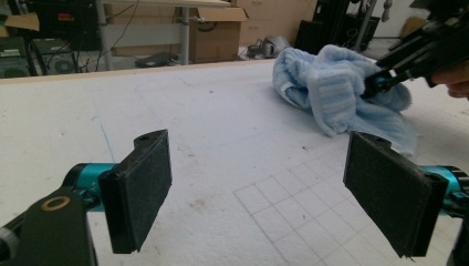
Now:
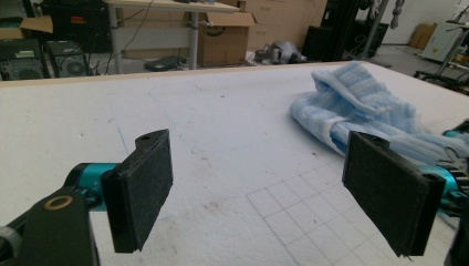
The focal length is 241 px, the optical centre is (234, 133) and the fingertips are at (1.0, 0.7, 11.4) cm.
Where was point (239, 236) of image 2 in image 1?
[226, 234]
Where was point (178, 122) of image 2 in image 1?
[165, 119]
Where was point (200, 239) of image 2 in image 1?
[185, 239]
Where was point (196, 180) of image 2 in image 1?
[182, 177]
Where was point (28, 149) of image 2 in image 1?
[3, 150]
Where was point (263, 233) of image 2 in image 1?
[251, 230]
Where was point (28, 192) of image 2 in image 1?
[2, 195]
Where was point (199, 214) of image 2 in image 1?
[184, 213]
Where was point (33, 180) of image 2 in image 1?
[9, 182]
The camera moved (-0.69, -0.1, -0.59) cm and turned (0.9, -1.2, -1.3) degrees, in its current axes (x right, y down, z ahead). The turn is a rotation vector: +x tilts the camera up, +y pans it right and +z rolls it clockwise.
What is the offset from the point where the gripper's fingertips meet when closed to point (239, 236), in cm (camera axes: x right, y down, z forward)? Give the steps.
Same point in image 1: (226, 234)
Lens distortion: small
With the camera's turn undone = (226, 234) rotated by (-0.9, 1.2, 1.3) degrees = (229, 238)
Shift in x = 229 - 239 = -10 px
Pixels from centre = 229 - 234 = -5 px
Depth = (focal length * move right - pixels from centre * move ahead) / shift = (241 * (-0.69) - (-5) * (-0.59)) / (-10) = (-166.29 - 2.95) / (-10) = -169.24 / (-10) = 16.9 cm
Right of the camera = (x - centre x) * depth / focal length = (239 - 234) * 16.9 / 241 = 0.4 cm
Down from the camera = (y - centre y) * depth / focal length = (236 - 133) * 16.9 / 241 = 7.2 cm
Offset = (right, down, depth) - fingertips = (0.4, 7.2, 16.9) - (1.0, 0.7, 11.4) = (-0.6, 6.5, 5.5) cm
If I closed now, would that point be between the fingertips? no
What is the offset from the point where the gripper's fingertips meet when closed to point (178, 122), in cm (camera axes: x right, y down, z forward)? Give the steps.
Same point in image 1: (165, 119)
Lens distortion: small
With the camera's turn undone = (165, 119) rotated by (-0.9, 1.2, 1.3) degrees = (171, 121)
Shift in x = 171 - 178 = -7 px, too small to triangulate
Depth ~ 27.1 cm
Right of the camera = (x - centre x) * depth / focal length = (178 - 234) * 27.1 / 241 = -6.3 cm
Down from the camera = (y - centre y) * depth / focal length = (122 - 133) * 27.1 / 241 = -1.2 cm
Offset = (right, down, depth) - fingertips = (-6.3, -1.2, 27.1) - (1.0, 0.7, 11.4) = (-7.3, -1.9, 15.7) cm
If I closed now, would that point be between the fingertips? no
